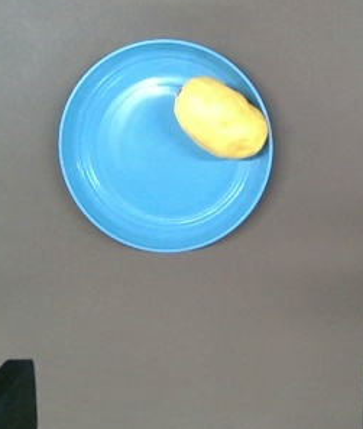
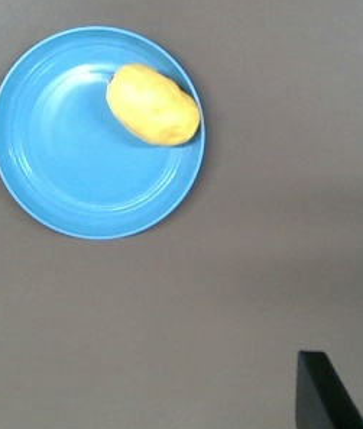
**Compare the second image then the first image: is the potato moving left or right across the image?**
right

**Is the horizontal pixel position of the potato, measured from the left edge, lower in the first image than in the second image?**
no

